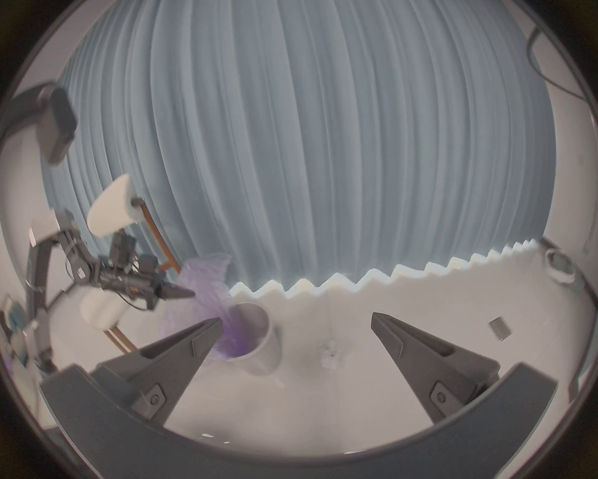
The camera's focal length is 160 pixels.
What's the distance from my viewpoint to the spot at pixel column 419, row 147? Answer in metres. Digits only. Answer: 0.480
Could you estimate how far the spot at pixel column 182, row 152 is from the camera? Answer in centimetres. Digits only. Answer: 57.4
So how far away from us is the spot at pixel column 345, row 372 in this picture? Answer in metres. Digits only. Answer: 0.467
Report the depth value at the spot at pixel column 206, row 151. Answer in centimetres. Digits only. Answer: 54.3
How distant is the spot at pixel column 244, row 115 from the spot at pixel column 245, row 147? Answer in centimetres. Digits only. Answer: 12.6
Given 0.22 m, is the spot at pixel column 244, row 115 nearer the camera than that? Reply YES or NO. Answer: NO.
